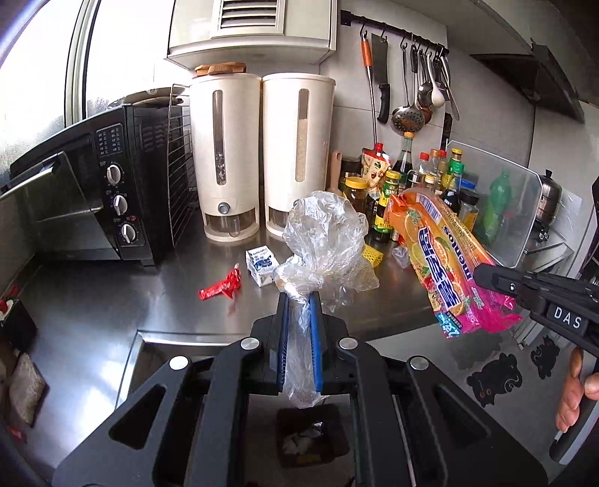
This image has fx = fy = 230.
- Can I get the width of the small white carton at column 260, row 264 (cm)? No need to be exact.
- 6 centimetres
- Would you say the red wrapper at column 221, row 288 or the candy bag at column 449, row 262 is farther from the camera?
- The red wrapper
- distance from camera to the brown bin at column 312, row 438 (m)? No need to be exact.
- 0.60 metres
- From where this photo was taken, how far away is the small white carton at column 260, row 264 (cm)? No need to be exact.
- 44 centimetres
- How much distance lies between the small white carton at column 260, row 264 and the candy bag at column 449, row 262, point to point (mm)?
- 347 millimetres
